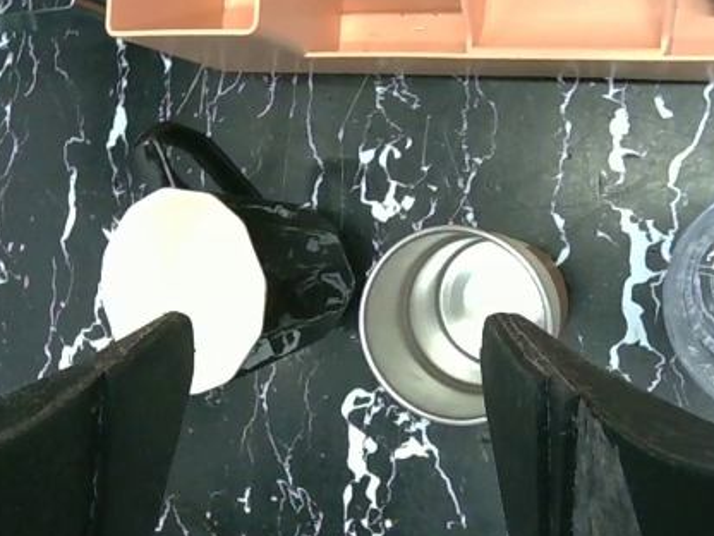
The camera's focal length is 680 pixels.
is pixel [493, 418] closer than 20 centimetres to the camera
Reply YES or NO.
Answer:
YES
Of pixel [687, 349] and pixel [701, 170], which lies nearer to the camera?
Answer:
pixel [687, 349]
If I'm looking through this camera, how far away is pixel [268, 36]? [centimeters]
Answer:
29.2 centimetres
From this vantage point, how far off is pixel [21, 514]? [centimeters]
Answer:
7.3 centimetres
